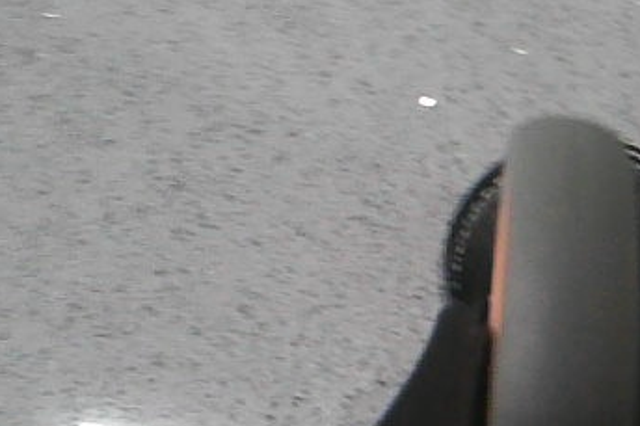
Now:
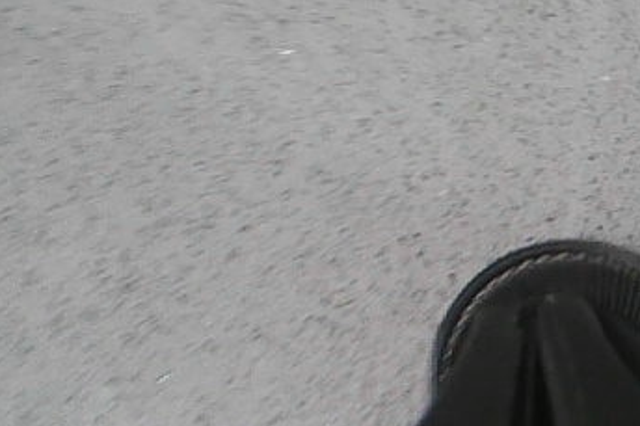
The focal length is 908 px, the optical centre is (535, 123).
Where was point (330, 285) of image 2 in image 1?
[376, 179]
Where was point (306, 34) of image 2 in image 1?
out of view
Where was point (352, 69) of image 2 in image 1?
out of view
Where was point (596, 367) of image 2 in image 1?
on the gripper
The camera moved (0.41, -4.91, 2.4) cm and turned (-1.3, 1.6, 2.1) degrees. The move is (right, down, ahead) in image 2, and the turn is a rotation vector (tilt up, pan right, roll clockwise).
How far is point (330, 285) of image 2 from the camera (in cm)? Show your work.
Match in image 1: (376, 179)
Lens distortion: small
Corrected for the turn = (376, 179) rotated by (1.3, -1.6, -2.1) degrees = (352, 165)
Shift in y = 165 − 285 = -120 px
Pixels from centre = 165 − 123 = 42 px
Depth = (focal length × move down − pixels from centre × move ahead) ÷ shift = (908 × (-4.91) − 42 × 2.4) ÷ (-120) = (-4458.28 − 100.8) ÷ (-120) = -4559.08 ÷ (-120) = 38.0 cm
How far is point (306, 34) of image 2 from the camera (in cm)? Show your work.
Match in image 1: out of view, so can't triangulate
Estimated depth ≈ 42.6 cm
